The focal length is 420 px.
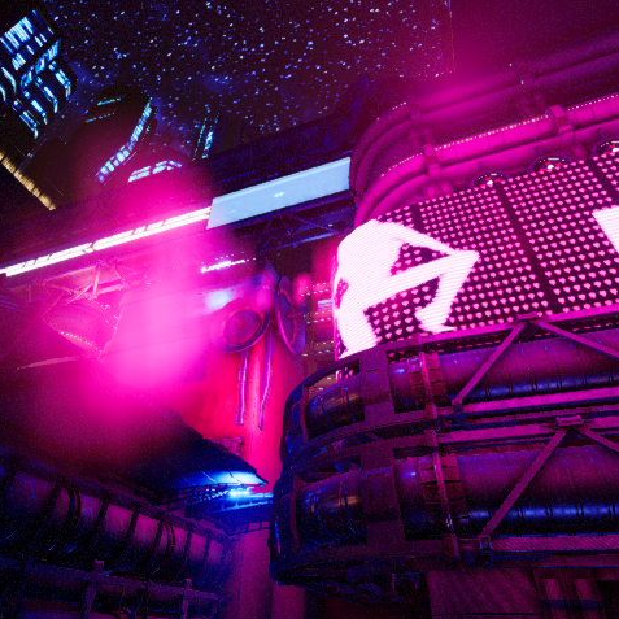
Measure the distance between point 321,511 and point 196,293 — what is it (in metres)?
24.3

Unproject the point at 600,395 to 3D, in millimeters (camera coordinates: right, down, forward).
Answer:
(5845, 1705, 8868)

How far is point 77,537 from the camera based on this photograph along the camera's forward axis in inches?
469

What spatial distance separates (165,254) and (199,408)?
50.7 feet

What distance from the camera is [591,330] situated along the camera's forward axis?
11.2 m

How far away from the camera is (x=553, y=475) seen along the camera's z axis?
8.15 meters

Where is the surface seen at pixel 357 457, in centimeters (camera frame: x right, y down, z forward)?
(106, 335, 973)

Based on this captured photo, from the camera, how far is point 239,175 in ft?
116

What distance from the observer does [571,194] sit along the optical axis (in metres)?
13.8

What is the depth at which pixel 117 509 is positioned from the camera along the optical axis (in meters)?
13.8

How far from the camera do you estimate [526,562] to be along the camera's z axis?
9.20 metres

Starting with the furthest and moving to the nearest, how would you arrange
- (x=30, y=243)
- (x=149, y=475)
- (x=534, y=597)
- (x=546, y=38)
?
(x=546, y=38) > (x=30, y=243) > (x=149, y=475) > (x=534, y=597)

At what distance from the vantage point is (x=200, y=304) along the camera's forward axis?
30.8 m

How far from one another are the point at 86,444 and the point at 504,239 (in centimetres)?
1384

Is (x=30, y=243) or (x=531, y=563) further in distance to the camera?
(x=30, y=243)

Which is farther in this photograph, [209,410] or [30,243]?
[30,243]

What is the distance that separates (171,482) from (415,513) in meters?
8.79

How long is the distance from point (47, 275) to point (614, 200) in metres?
41.0

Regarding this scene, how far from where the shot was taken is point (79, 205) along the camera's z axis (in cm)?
3841

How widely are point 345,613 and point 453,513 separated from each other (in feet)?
58.6

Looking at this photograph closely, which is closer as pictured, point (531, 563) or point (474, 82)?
point (531, 563)

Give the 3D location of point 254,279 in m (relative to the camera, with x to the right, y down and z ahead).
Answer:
(-4.10, -2.26, 30.37)

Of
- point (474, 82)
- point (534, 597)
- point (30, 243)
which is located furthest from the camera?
point (30, 243)
